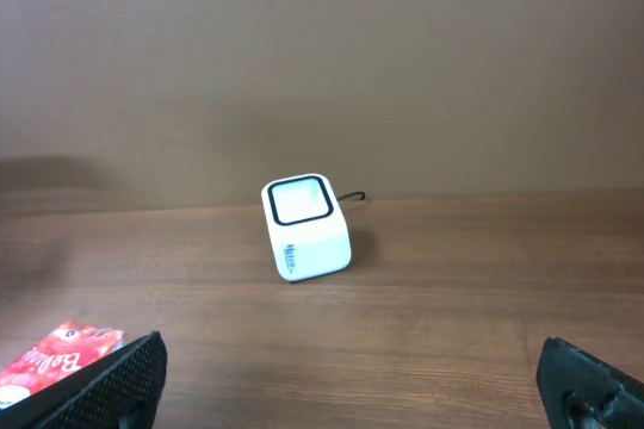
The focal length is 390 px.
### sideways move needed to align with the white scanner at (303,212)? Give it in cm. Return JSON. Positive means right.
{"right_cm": -6.0}

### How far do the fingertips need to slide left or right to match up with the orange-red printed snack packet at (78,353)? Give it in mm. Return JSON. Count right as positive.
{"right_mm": -271}

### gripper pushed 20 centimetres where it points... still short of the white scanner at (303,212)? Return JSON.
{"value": true}

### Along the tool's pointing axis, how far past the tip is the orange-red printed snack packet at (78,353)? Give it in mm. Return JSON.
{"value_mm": 213}

